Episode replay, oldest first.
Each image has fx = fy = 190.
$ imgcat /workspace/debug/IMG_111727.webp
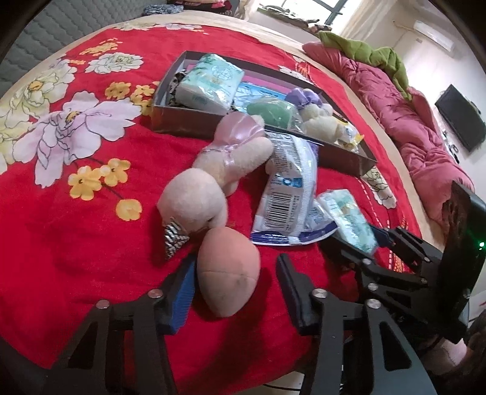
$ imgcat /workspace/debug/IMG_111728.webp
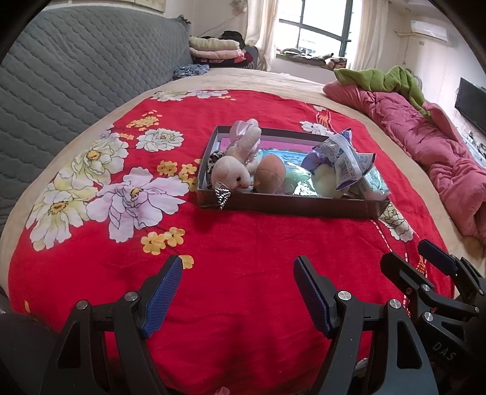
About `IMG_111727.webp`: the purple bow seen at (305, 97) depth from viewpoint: 0.21 metres
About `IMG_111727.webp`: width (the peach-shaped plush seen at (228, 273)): 0.04 metres
